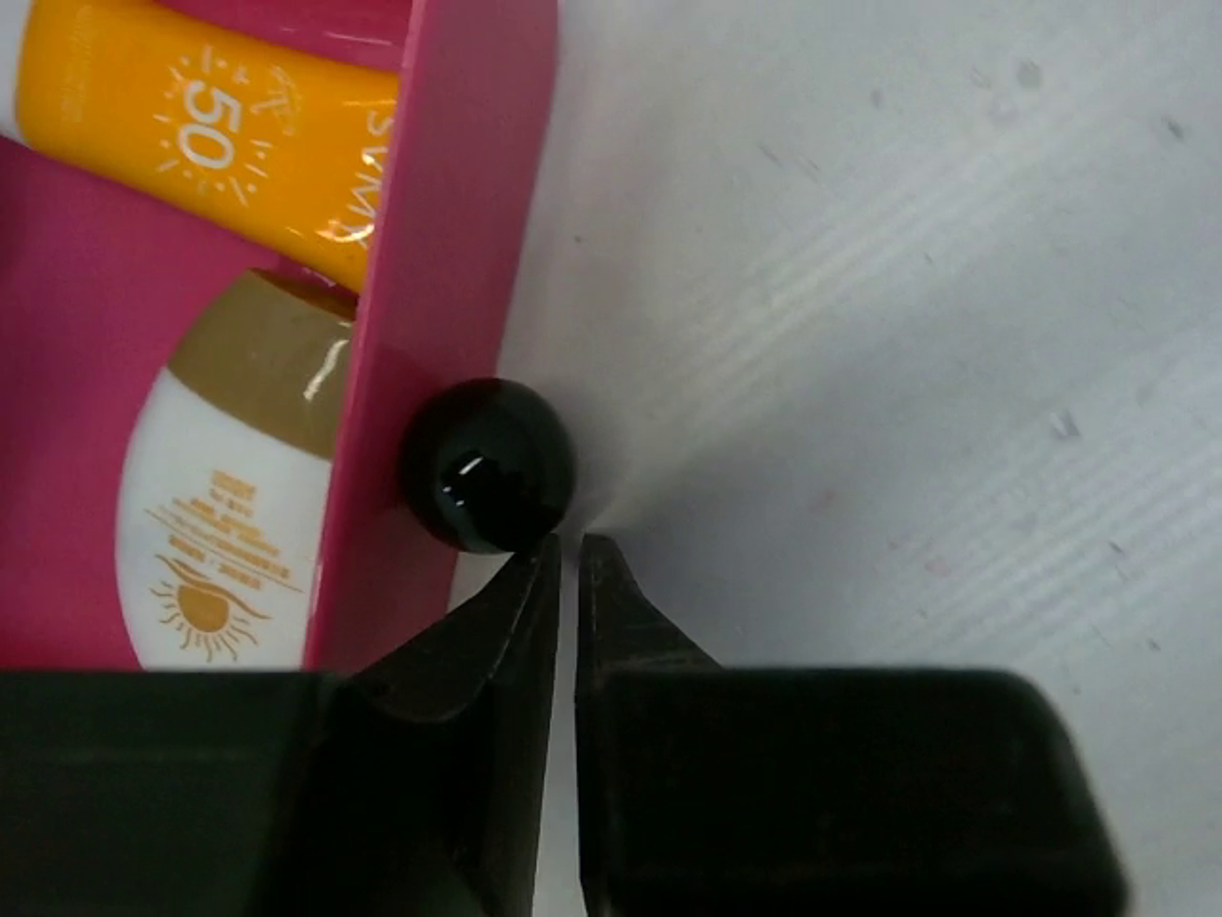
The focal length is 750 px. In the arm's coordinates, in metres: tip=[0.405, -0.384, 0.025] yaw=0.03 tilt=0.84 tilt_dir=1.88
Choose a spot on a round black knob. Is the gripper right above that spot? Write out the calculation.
Round black knob: pixel (487, 465)
Where the gripper would land: (569, 550)
Offset right in the picture ≈ -0.001 m
Offset up in the picture ≈ 0.020 m
Picture right, in the arm's axes = (cos(yaw), sin(yaw)) = (cos(0.03), sin(0.03)) = (1.000, 0.030)
Picture up, in the arm's axes = (-sin(yaw), cos(yaw)) = (-0.030, 1.000)
Move = offset right * picture right + offset up * picture up = -0.001 * (1.000, 0.030) + 0.020 * (-0.030, 1.000) = (-0.002, 0.020) m
Target = tip + move = (0.405, -0.384) + (-0.002, 0.020) = (0.403, -0.364) m
Distance to move = sqrt((-0.002)^2 + 0.020^2) = 0.02010 m
Lined up (within 0.02 m)? 0.02010 >= 0.02, so no
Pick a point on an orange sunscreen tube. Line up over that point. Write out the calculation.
Orange sunscreen tube: pixel (210, 134)
Where the gripper would land: (569, 550)
Offset right in the picture ≈ -0.060 m
Offset up in the picture ≈ 0.078 m
Picture right, in the arm's axes = (cos(yaw), sin(yaw)) = (cos(0.03), sin(0.03)) = (1.000, 0.030)
Picture up, in the arm's axes = (-sin(yaw), cos(yaw)) = (-0.030, 1.000)
Move = offset right * picture right + offset up * picture up = -0.060 * (1.000, 0.030) + 0.078 * (-0.030, 1.000) = (-0.062, 0.076) m
Target = tip + move = (0.405, -0.384) + (-0.062, 0.076) = (0.343, -0.308) m
Distance to move = sqrt((-0.062)^2 + 0.076^2) = 0.098 m
Lined up before the move (within 0.02 m)? 0.098 >= 0.02, so no
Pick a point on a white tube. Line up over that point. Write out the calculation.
White tube: pixel (210, 516)
Where the gripper would land: (569, 550)
Offset right in the picture ≈ -0.061 m
Offset up in the picture ≈ 0.008 m
Picture right, in the arm's axes = (cos(yaw), sin(yaw)) = (cos(0.03), sin(0.03)) = (1.000, 0.030)
Picture up, in the arm's axes = (-sin(yaw), cos(yaw)) = (-0.030, 1.000)
Move = offset right * picture right + offset up * picture up = -0.061 * (1.000, 0.030) + 0.008 * (-0.030, 1.000) = (-0.061, 0.006) m
Target = tip + move = (0.405, -0.384) + (-0.061, 0.006) = (0.344, -0.378) m
Distance to move = sqrt((-0.061)^2 + 0.006^2) = 0.061 m
Lined up before the move (within 0.02 m)? 0.061 >= 0.02, so no
